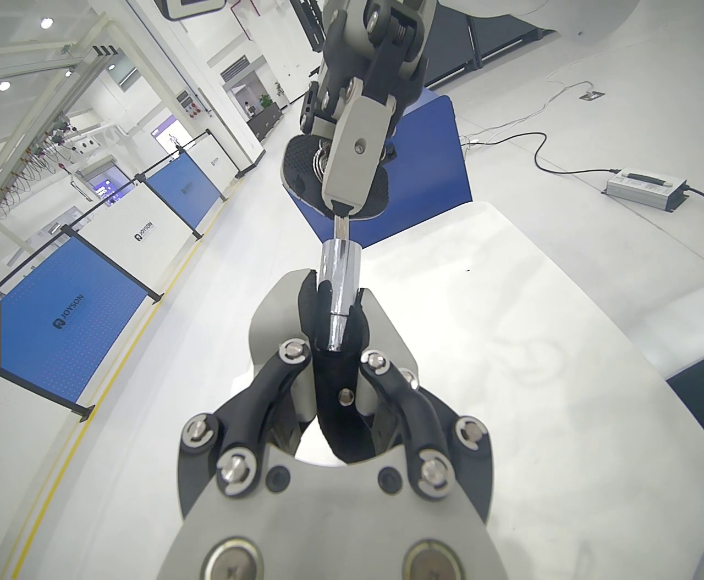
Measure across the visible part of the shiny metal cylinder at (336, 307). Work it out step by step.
Actual size ≈ 4.9 cm
Edge pixels: (332, 350), (343, 239)
Size in the image = √((343 - 332)² + (350 - 239)²) = 112 px
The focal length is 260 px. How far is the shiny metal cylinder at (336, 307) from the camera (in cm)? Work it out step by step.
Distance from the camera = focal length · actual size / size in the image = 260 · 4.9 / 112 = 11.4 cm
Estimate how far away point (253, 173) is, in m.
5.74
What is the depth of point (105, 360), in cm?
264.8
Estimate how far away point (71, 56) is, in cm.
356.0
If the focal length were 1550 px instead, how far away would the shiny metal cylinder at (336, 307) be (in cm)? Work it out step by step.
Distance from the camera = focal length · actual size / size in the image = 1550 · 4.9 / 112 = 67.8 cm
